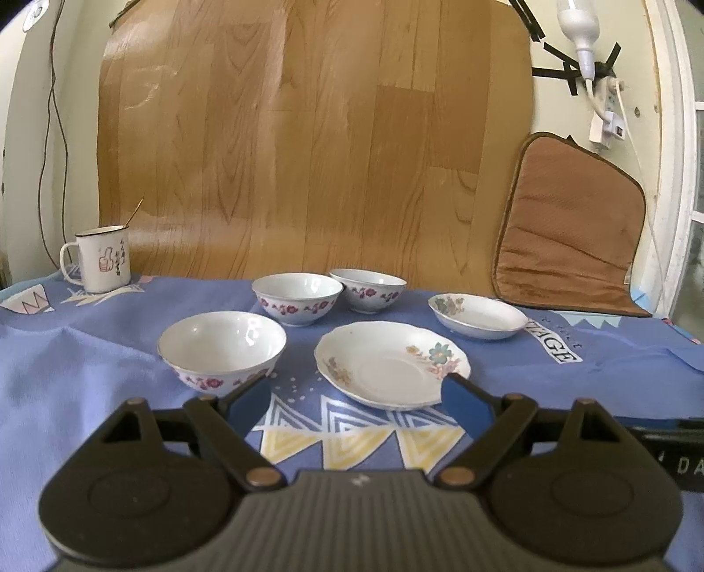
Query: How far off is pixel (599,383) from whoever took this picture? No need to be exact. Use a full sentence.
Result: From where the picture was taken, pixel (599,383) is about 0.24 m away.
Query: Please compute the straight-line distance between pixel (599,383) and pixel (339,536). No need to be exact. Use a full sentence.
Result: Pixel (599,383) and pixel (339,536) sit about 0.31 m from each other.
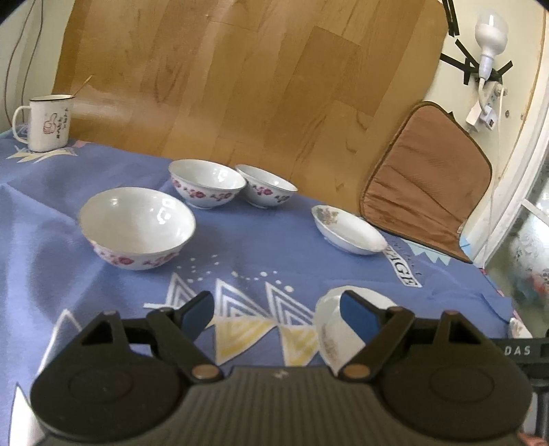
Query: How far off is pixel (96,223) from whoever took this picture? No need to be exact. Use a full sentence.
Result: From where the picture was taken, pixel (96,223) is about 0.16 m away.
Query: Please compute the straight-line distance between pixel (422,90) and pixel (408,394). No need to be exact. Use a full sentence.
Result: Pixel (422,90) and pixel (408,394) sit about 0.57 m from each other.
